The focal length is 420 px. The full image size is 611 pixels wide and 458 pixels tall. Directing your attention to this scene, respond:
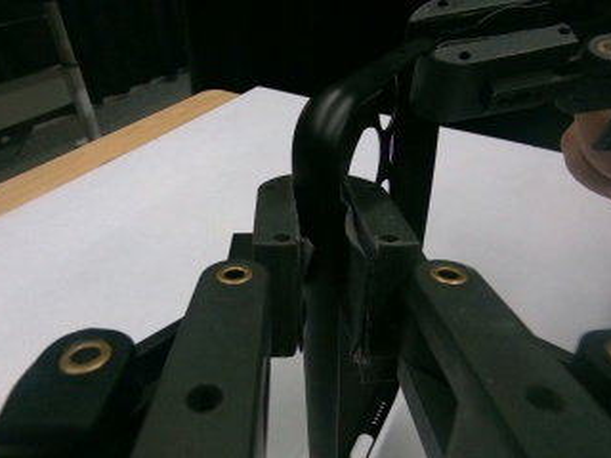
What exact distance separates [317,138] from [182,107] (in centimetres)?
56.5

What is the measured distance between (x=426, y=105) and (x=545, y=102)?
3.5 centimetres

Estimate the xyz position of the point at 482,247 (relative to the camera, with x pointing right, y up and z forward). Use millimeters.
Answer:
(141, -15, 337)

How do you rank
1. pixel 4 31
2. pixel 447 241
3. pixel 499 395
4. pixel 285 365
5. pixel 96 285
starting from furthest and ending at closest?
pixel 4 31, pixel 447 241, pixel 96 285, pixel 285 365, pixel 499 395

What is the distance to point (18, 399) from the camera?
50 millimetres

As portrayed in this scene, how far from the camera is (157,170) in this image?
42.8cm

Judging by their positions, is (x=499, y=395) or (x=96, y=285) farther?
(x=96, y=285)

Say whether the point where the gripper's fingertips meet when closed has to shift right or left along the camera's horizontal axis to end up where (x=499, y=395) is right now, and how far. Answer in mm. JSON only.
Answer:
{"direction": "right", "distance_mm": 17}

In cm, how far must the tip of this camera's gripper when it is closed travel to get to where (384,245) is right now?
3.5

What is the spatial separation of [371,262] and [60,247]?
330 millimetres

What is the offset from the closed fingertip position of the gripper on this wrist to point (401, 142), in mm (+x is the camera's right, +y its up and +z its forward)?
(24, 29, 17)

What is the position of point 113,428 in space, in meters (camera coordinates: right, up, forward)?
(-0.025, -0.025, 0.052)

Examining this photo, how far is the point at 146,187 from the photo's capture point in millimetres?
402

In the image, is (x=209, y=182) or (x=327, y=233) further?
(x=209, y=182)

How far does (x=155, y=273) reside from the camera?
1.013 feet

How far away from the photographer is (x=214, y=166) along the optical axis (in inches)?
17.13

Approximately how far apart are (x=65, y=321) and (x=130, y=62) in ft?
7.50

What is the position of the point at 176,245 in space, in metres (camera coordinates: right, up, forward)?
(-0.106, -0.013, 0.335)

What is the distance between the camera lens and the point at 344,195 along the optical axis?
0.10 m

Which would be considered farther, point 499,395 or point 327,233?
point 327,233

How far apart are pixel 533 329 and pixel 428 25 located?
0.739 feet

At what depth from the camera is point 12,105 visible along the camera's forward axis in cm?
150.1

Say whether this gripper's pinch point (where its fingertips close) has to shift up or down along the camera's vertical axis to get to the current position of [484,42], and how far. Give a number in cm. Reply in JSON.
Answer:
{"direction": "up", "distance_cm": 5.5}

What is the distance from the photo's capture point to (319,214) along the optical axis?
0.10m

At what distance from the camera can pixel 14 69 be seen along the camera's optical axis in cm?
152.9

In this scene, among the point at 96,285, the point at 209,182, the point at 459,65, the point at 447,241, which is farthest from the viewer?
the point at 209,182

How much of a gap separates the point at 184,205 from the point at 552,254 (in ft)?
1.03
